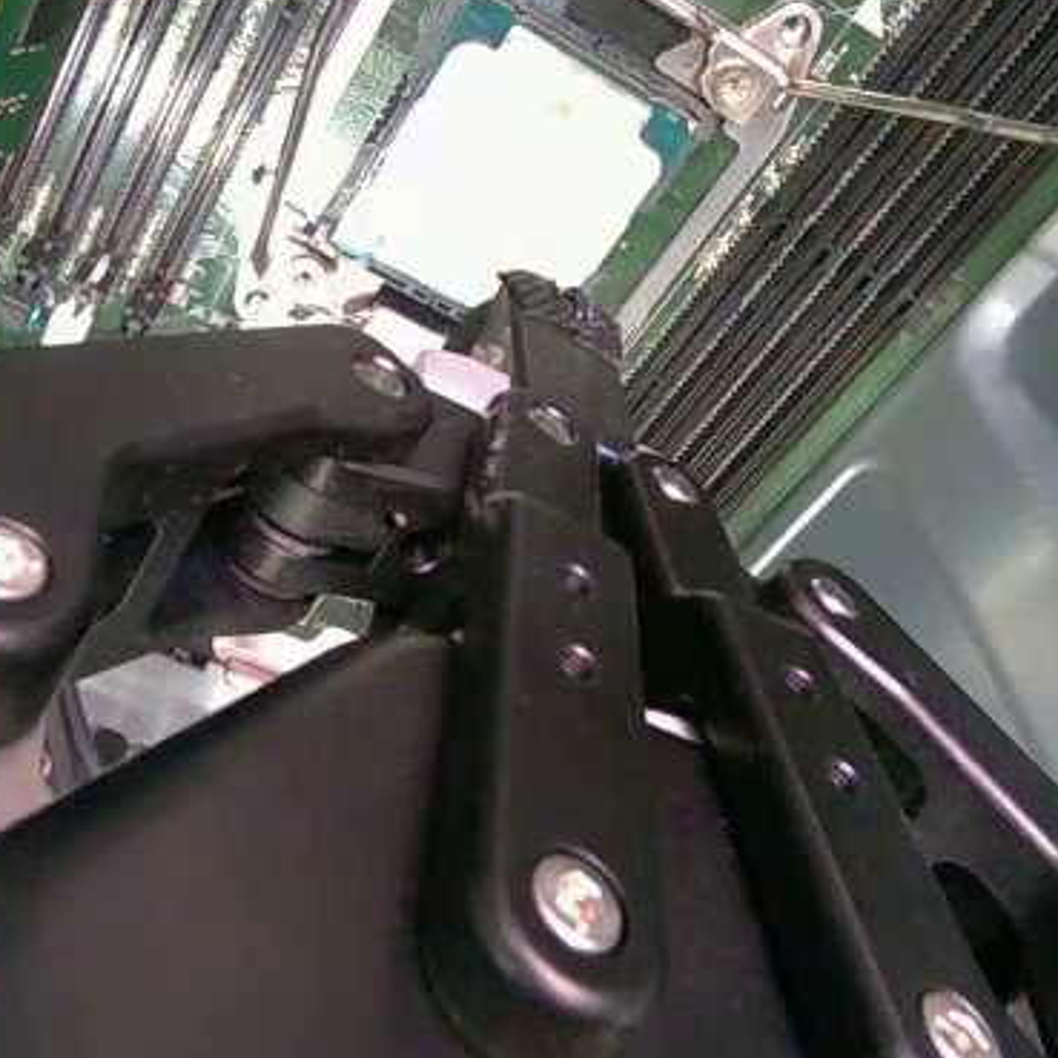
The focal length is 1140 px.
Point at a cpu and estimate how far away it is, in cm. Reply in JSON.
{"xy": [523, 156], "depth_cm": 19.6}
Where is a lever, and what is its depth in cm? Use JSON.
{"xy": [950, 113], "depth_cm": 19.6}
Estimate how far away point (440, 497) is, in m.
0.11
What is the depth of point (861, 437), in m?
0.23
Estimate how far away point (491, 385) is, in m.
0.13
